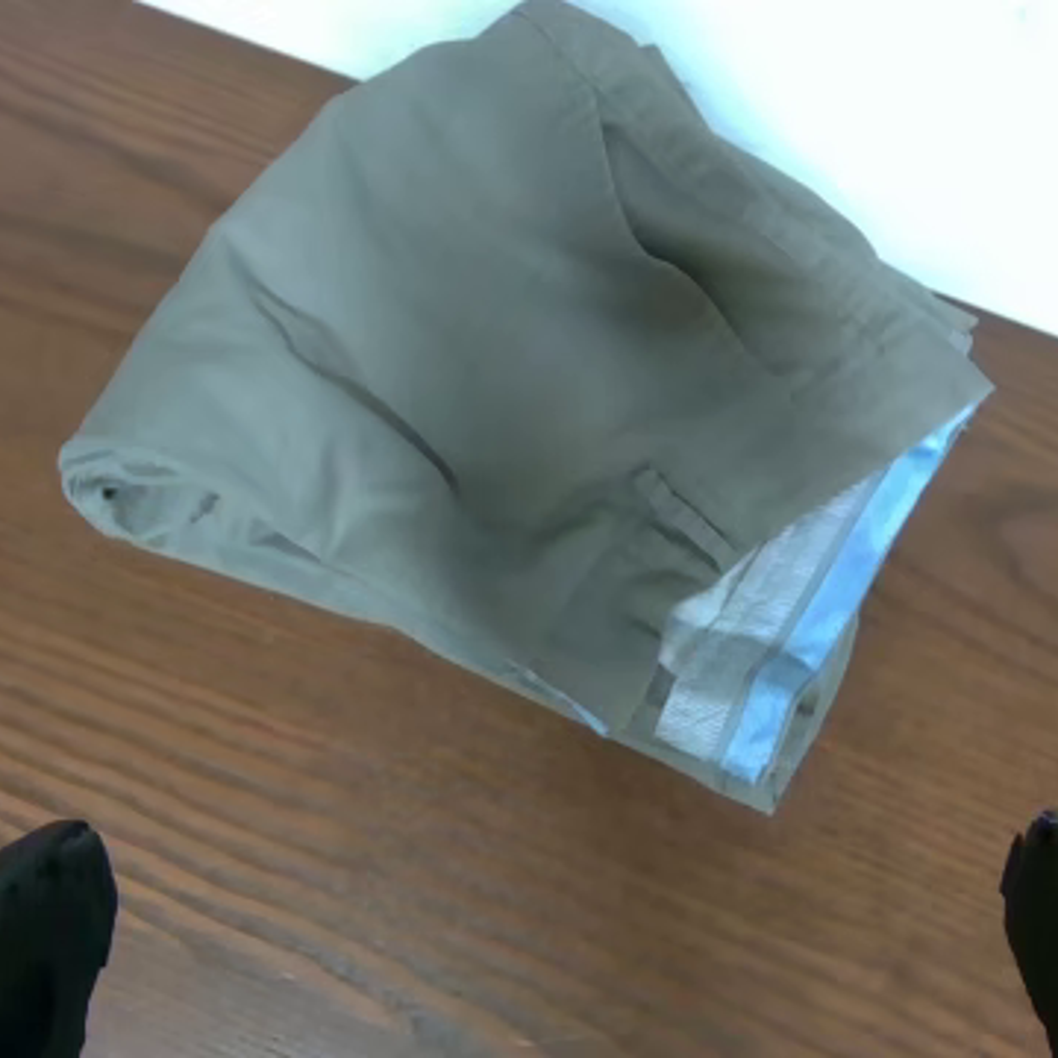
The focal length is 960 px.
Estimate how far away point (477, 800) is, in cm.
33.8
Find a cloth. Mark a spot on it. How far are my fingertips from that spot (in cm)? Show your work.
Where the fingertips would meet: pixel (552, 868), depth ≈ 9.5 cm
Cloth: pixel (539, 398), depth ≈ 35.4 cm
Ahead = object depth - fingertip depth = 35.4 - 9.5 = 25.9 cm
Right of the fingertips ≈ -0.7 cm
Down from the fingertips ≈ -8.2 cm
Straight-line distance = √(ahead² + right² + down²) = √(25.9² + (-0.7)² + (-8.2)²) = 27.2 cm
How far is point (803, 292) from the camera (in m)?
0.370
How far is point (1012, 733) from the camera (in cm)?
37.1
